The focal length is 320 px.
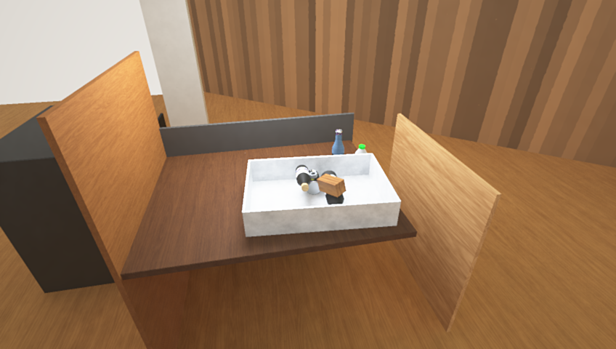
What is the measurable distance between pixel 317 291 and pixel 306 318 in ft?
0.618

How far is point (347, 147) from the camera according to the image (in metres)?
1.869

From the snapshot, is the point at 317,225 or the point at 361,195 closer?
the point at 317,225

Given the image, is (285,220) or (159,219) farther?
(159,219)

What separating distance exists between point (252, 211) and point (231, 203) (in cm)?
28.2

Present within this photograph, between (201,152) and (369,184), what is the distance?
3.168ft

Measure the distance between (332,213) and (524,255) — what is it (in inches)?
66.60

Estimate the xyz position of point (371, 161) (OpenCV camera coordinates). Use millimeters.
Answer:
(310, -66, 1544)

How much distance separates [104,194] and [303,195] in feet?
2.525

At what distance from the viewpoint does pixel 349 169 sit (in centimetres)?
157.5

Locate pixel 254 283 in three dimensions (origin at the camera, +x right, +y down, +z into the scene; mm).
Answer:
(-328, 672, 1944)

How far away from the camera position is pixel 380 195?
4.719 ft

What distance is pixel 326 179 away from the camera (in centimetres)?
132.6

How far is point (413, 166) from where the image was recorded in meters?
1.823

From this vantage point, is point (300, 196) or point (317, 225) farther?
point (300, 196)

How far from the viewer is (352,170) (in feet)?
5.187

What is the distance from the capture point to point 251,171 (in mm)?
1527

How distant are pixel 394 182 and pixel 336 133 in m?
0.783

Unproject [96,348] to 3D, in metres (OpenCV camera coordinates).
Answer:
(-1.072, 0.884, 1.608)

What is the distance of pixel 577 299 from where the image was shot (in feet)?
6.002

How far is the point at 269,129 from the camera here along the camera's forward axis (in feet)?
5.981
